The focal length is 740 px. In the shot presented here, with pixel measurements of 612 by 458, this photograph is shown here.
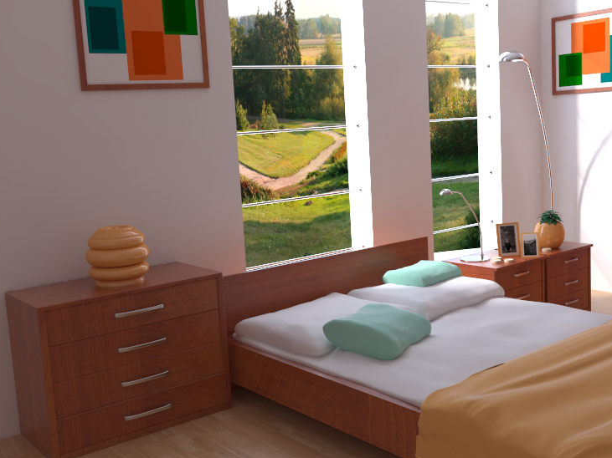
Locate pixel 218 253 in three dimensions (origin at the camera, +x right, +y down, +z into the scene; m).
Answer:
(-0.43, 0.12, 3.69)

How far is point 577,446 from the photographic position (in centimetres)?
204

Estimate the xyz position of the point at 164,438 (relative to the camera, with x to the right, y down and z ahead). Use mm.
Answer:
(-579, 857, 3021)

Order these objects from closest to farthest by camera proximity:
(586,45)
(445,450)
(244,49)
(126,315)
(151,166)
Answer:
1. (445,450)
2. (126,315)
3. (151,166)
4. (586,45)
5. (244,49)

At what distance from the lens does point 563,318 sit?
3374 mm

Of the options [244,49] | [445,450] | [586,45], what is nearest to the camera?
[445,450]

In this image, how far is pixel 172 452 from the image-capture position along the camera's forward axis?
2.88 m

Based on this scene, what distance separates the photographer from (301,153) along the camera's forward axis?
6431 millimetres

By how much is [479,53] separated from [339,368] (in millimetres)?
2971

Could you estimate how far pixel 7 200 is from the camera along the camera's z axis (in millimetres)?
3032

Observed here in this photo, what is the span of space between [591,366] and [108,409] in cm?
183

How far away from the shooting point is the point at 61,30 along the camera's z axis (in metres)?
3.12

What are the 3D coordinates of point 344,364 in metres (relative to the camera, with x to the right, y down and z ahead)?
(0.15, 0.52, 2.86)

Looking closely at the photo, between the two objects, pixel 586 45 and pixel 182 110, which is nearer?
pixel 182 110

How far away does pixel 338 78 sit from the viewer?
256 inches

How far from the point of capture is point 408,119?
175 inches

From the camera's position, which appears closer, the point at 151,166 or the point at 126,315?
the point at 126,315

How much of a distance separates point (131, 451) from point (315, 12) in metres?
4.46

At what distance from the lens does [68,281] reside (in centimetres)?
322

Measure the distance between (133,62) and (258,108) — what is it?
2.91m

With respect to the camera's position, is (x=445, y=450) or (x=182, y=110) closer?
(x=445, y=450)

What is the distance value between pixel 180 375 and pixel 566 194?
10.6 ft

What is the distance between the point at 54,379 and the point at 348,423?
112 cm
